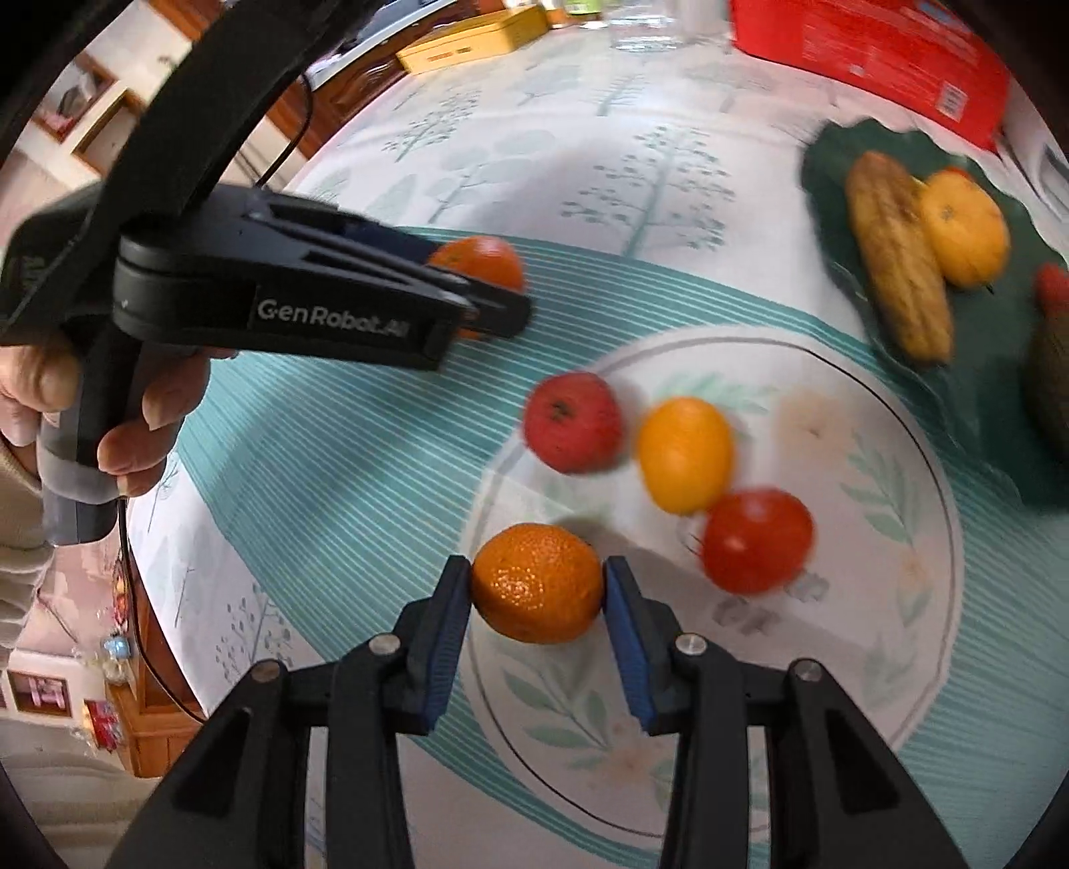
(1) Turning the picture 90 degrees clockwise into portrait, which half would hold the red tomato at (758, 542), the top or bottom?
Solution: bottom
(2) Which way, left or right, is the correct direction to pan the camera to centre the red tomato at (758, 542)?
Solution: right
